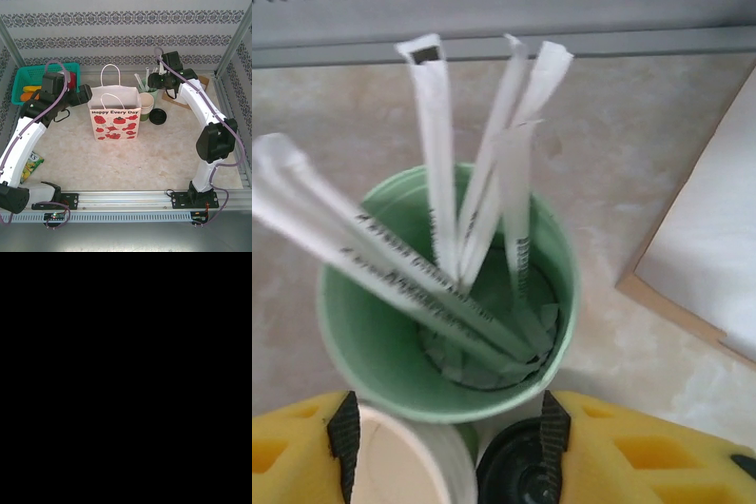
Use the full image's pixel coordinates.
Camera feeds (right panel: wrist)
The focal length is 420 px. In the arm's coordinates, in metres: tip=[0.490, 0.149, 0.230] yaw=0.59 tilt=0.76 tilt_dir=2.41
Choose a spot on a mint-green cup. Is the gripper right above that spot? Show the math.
Mint-green cup: at (375, 336)
Where the gripper would land: (487, 397)
Gap right in the picture ≈ -0.064 m
Gap up in the picture ≈ 0.027 m
Picture right, in the arm's axes = (cos(yaw), sin(yaw)) = (cos(0.59), sin(0.59)) = (0.831, 0.556)
Picture up, in the arm's axes = (-sin(yaw), cos(yaw)) = (-0.556, 0.831)
Move = gap right * picture right + gap up * picture up = -0.064 * (0.831, 0.556) + 0.027 * (-0.556, 0.831) = (-0.068, -0.013) m
Goal = tip + move = (0.490, 0.149) + (-0.068, -0.013) = (0.422, 0.136) m
Length of the move = sqrt((-0.068)^2 + (-0.013)^2) = 0.069 m
Lined up (within 0.02 m)? 0.069 >= 0.02, so no
